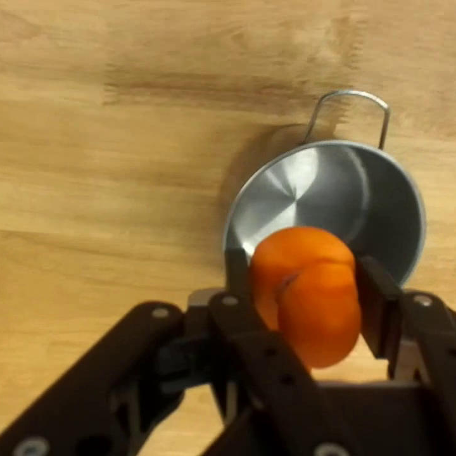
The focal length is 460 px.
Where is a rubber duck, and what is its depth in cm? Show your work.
Position in the image: (313, 301)
Endpoints: (297, 226), (313, 368)
Apparent span = sqrt((313 - 297)^2 + (368 - 226)^2) = 143 px
Actual span ≈ 4.8 cm
Distance = focal length * actual span / apparent span = 460 * 4.8 / 143 = 15.4 cm
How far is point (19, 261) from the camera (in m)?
0.291
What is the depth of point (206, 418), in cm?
34.3
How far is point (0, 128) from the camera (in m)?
0.261
